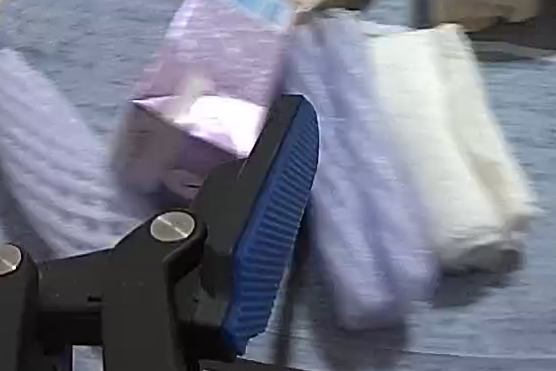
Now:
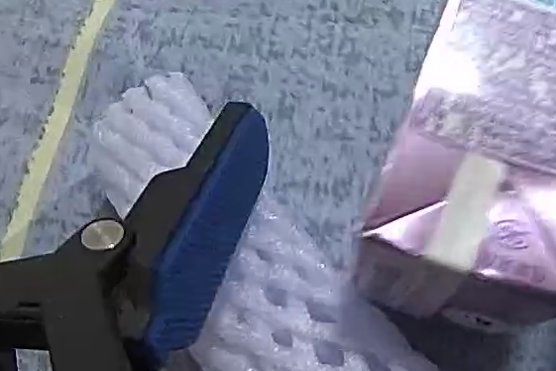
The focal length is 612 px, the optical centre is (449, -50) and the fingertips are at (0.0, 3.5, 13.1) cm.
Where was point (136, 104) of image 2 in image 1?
[5, 56]
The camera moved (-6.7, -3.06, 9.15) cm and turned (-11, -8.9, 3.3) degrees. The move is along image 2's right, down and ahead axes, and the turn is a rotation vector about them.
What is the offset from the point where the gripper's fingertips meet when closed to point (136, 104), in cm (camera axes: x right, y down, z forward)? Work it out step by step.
Match in image 1: (5, 56)
Lens distortion: too large to triangulate
Depth by eye ≈ 12.6 cm
Right of the camera ≈ -7.3 cm
Down from the camera ≈ 3.6 cm
From the fingertips = (right, down, depth) − fingertips = (-7.3, 3.6, 12.6) − (0.0, 3.5, 13.1) = (-7.3, 0.1, -0.5) cm
Between the fingers? no
